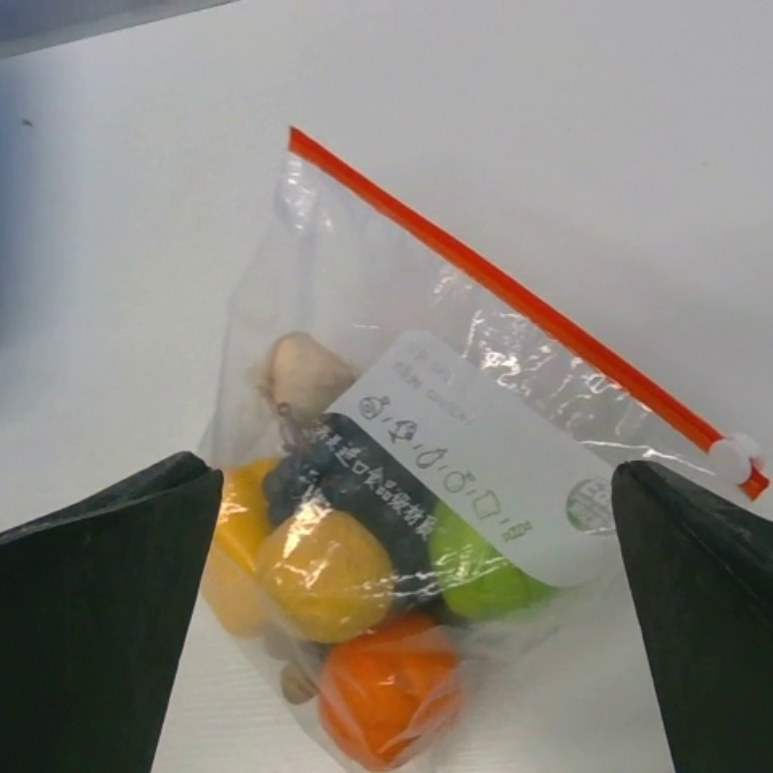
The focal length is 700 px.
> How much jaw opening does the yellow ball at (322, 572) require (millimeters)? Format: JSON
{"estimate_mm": 53}
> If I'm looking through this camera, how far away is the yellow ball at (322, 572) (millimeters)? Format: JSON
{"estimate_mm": 293}
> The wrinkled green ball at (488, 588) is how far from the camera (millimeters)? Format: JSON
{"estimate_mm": 287}
